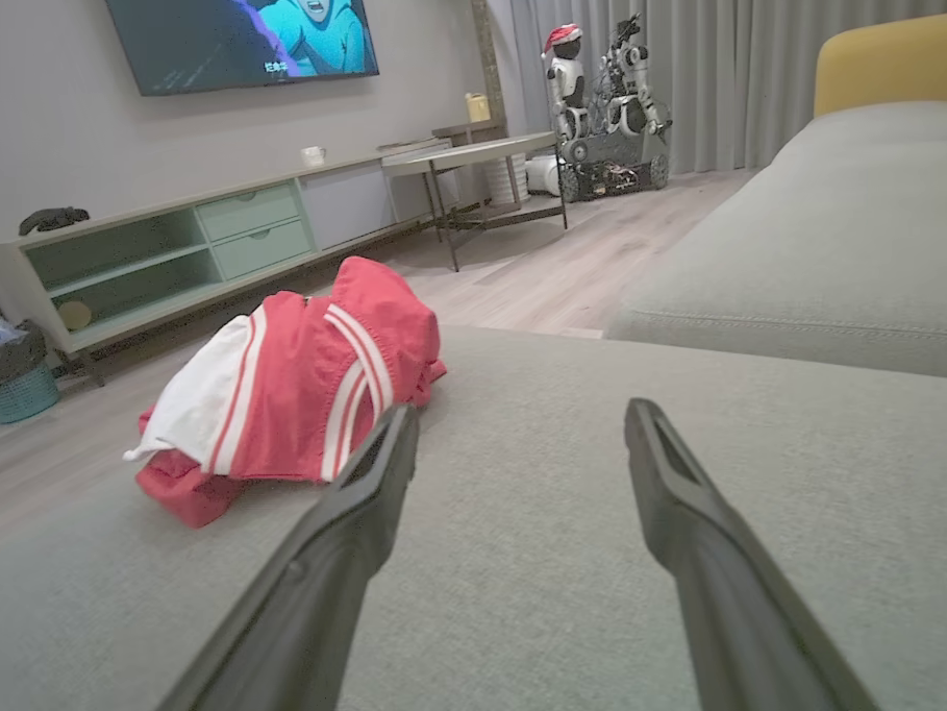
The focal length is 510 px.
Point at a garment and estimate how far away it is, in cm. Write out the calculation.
Pixel: (266, 412)
Edge pixels: (157, 500), (412, 294)
Apparent span = √((412 − 157)² + (500 − 294)²) = 328 px
Actual span ≈ 21.3 cm
Distance from the camera = focal length × actual span ÷ apparent span = 510 × 21.3 ÷ 328 = 33.1 cm
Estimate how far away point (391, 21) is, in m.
2.804
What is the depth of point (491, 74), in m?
3.219
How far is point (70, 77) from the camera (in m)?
1.739
